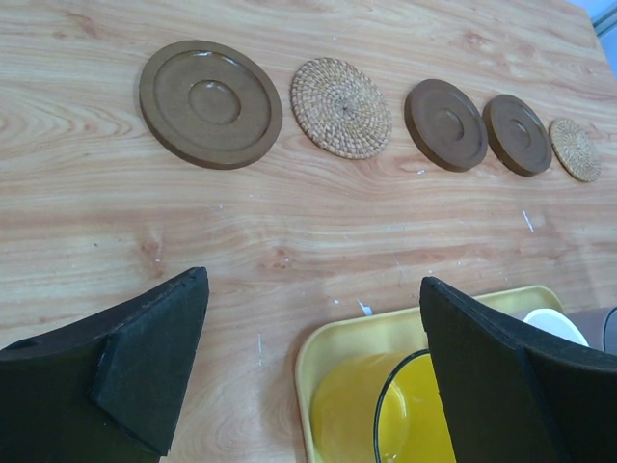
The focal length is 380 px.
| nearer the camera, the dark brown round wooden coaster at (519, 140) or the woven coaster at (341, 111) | The woven coaster. |
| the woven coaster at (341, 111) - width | 4.2 inches. |
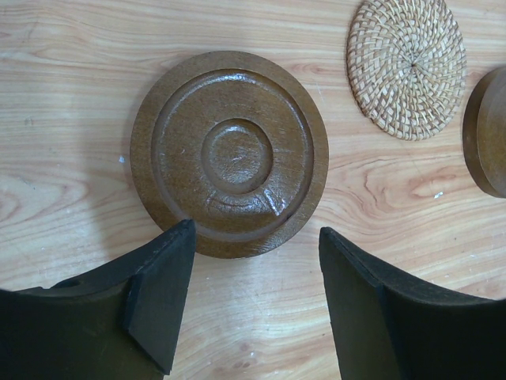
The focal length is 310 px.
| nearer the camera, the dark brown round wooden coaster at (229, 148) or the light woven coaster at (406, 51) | The dark brown round wooden coaster. |
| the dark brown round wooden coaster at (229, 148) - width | 4.3 inches. |
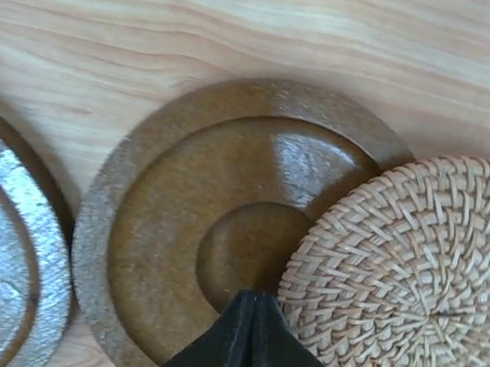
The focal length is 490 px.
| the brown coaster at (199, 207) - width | 2.3 inches. |
